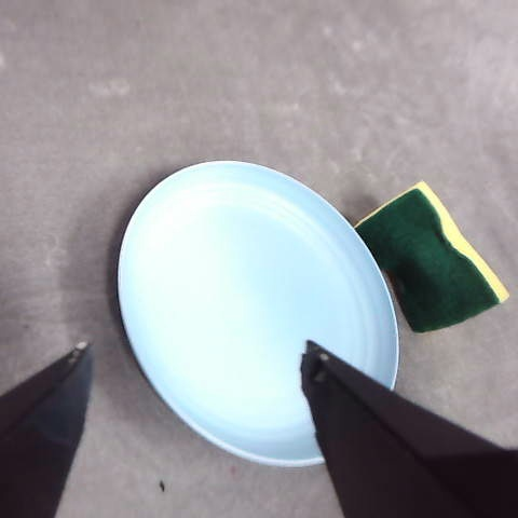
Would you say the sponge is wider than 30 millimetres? Yes.
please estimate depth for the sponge Around 358 millimetres.
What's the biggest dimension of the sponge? Around 100 millimetres.
